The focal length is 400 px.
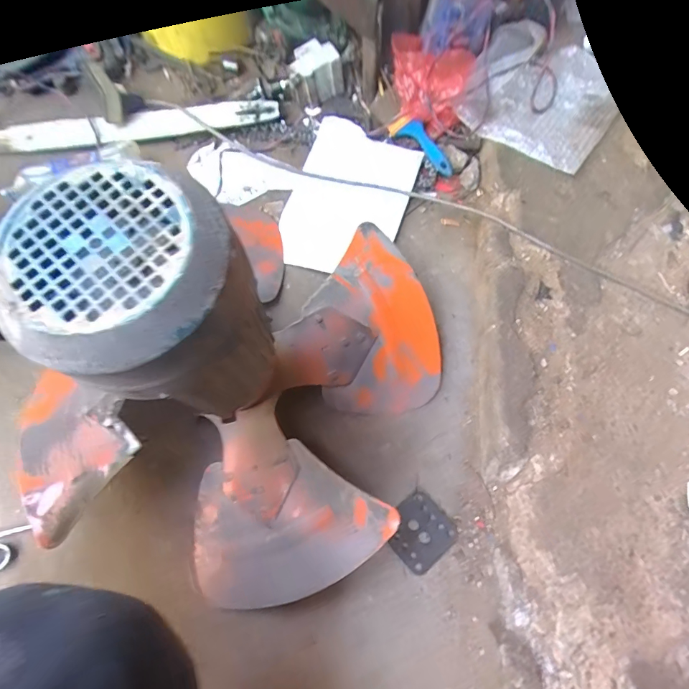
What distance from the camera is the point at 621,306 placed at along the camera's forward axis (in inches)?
22.68

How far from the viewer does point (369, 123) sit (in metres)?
0.728

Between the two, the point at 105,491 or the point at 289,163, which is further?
the point at 289,163

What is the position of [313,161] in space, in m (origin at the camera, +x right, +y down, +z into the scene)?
(-0.057, -0.333, 0.736)

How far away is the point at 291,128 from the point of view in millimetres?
735

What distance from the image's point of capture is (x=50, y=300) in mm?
243

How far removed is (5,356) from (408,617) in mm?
697

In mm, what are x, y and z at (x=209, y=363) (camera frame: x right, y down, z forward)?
(-100, 14, 301)

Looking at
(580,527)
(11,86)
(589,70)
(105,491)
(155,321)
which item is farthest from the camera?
(11,86)

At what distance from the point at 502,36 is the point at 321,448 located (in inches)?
27.62

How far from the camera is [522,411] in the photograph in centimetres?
53.7

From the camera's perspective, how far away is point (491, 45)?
0.651 metres

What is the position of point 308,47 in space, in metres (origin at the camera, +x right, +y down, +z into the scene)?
(-0.057, -0.475, 0.645)

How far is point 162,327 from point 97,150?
50.0 cm

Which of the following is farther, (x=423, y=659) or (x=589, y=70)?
(x=589, y=70)

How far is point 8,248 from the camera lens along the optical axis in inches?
10.05

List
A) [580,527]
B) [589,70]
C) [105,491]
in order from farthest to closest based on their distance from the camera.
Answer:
[589,70], [105,491], [580,527]

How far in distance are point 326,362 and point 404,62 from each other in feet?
1.627

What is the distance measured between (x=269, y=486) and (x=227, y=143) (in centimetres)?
60.1

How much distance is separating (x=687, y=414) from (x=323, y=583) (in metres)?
0.520

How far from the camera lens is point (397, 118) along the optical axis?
2.253ft

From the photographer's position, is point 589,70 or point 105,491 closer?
point 105,491

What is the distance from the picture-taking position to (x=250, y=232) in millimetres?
672
